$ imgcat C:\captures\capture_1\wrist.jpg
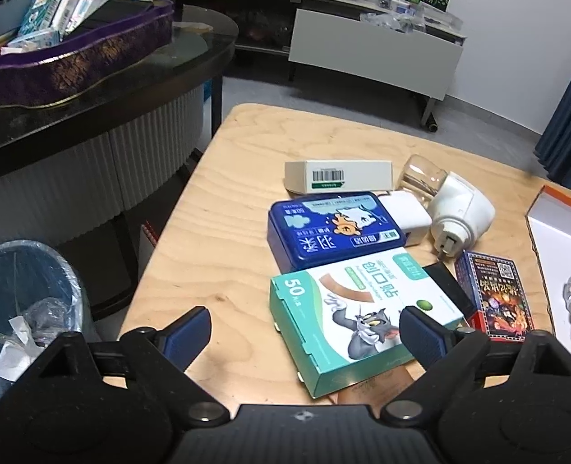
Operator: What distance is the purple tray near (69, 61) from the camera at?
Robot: Approximately 233 mm.
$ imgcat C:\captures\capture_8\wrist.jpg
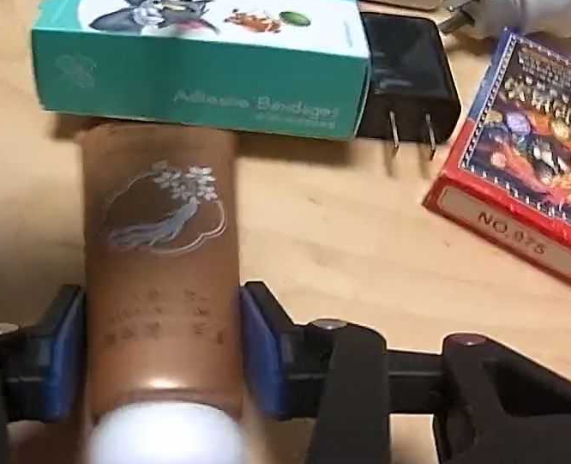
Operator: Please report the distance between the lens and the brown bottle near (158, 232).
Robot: Approximately 152 mm.
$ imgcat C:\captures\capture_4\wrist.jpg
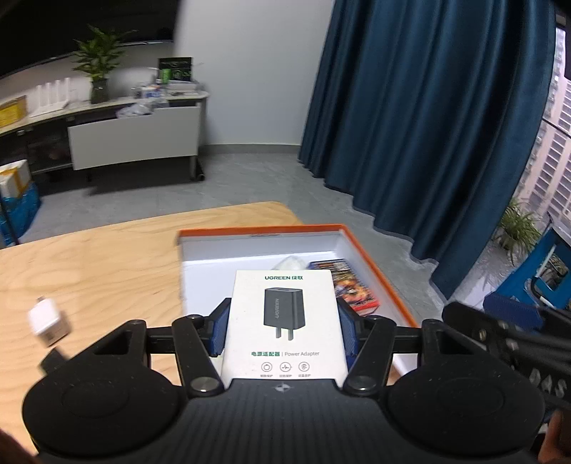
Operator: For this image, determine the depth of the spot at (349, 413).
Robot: Approximately 49 mm.
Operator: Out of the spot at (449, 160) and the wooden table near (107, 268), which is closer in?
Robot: The wooden table near (107, 268).
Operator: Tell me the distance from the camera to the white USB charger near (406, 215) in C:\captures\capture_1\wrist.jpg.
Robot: Approximately 255 mm.
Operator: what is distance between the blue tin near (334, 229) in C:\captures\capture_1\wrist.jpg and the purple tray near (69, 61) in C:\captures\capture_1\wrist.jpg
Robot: Approximately 283 mm.
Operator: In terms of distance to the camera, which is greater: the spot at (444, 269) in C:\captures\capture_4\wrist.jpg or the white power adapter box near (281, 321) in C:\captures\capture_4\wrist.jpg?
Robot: The spot at (444, 269) in C:\captures\capture_4\wrist.jpg.
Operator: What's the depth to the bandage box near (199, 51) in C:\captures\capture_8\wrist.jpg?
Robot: Approximately 173 mm.
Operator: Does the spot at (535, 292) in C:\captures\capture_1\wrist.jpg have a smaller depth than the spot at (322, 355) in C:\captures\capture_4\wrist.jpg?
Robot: No.
